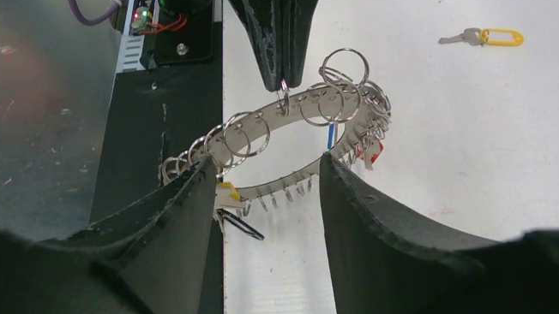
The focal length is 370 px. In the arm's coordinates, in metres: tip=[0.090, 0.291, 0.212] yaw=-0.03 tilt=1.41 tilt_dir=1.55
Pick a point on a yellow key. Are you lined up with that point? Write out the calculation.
Yellow key: at (483, 38)
Spot straight below the gripper: (284, 256)
Error right in the image ~ 0.234 m
Error up in the image ~ 0.235 m
Image right, in the arm's axes = (cos(yaw), sin(yaw)) = (cos(-0.03), sin(-0.03)) = (1.000, -0.030)
Image up, in the arm's axes = (-sin(yaw), cos(yaw)) = (0.030, 1.000)
Move = error right * image right + error up * image up = 0.234 * (1.000, -0.030) + 0.235 * (0.030, 1.000) = (0.241, 0.228) m
Target = tip + move = (0.090, 0.291) + (0.241, 0.228) = (0.331, 0.519) m
Length of the move = sqrt(0.241**2 + 0.228**2) = 0.332 m
Lined up (within 0.02 m)? 0.332 >= 0.02, so no
